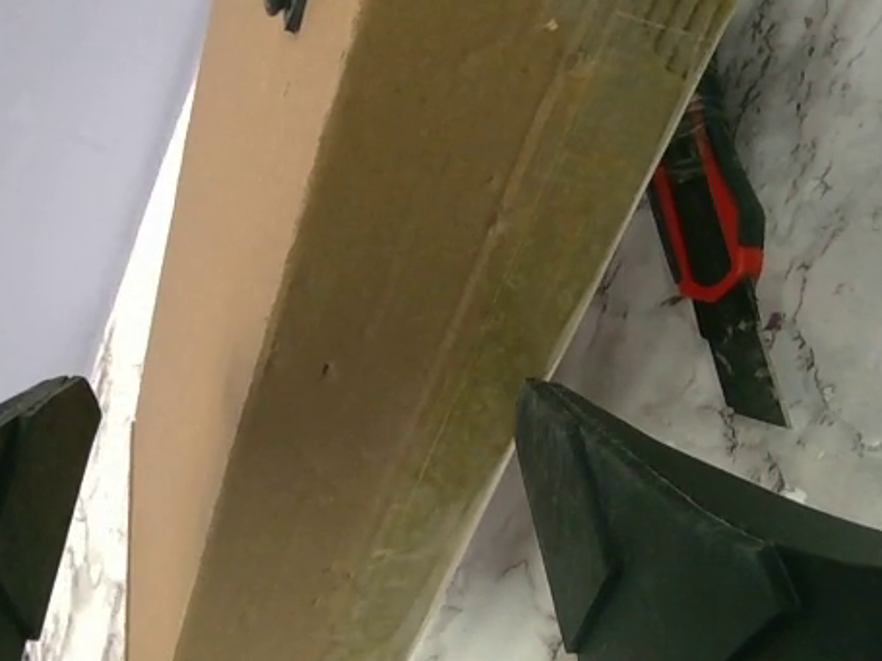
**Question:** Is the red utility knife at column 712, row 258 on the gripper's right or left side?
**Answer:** right

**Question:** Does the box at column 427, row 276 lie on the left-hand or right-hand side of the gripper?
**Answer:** right

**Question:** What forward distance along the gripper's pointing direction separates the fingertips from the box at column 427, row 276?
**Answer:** 0.3 in

